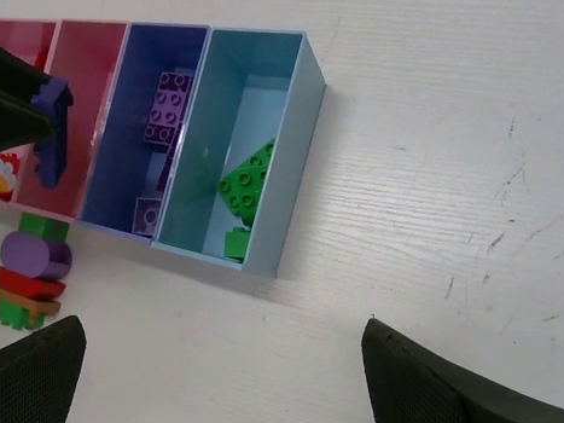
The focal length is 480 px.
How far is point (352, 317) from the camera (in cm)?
35.9
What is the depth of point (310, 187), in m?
0.381
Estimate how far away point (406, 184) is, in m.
0.353
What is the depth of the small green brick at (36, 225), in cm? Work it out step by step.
True size ~ 4.4 cm
Edge pixels: (19, 221), (66, 233)
Size in the image = sqrt((66 - 19)**2 + (233 - 221)**2) = 49 px
Depth = focal length * true size / size in the image = 480 * 4.4 / 49 = 43.1 cm
